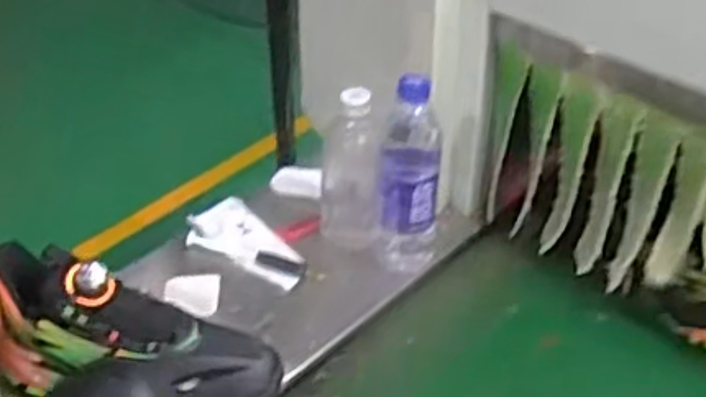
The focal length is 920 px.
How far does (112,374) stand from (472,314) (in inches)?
23.13

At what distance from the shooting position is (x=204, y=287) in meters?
0.936

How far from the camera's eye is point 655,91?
0.809 m

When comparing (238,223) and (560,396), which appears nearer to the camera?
(560,396)

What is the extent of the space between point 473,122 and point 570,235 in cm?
15.7

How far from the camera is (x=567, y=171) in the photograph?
929 mm

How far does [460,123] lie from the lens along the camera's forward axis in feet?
3.199

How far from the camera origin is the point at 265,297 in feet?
3.132

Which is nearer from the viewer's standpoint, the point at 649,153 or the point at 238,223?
the point at 649,153

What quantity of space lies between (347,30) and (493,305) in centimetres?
34.1

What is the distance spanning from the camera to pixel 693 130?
80.2cm

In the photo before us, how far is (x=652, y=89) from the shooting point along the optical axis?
2.659ft

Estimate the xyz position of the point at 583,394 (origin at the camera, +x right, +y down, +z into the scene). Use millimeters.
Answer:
(219, 186, 880)

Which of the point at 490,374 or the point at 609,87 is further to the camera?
the point at 490,374

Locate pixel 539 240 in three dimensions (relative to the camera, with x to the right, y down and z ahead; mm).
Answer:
(205, 46, 1012)

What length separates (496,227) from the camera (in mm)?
1034

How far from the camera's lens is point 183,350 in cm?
79.2

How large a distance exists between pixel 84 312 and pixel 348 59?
1.349 feet

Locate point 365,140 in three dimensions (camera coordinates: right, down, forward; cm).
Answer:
(1.2, -5.9, 92.1)

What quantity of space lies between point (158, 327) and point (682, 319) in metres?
0.521
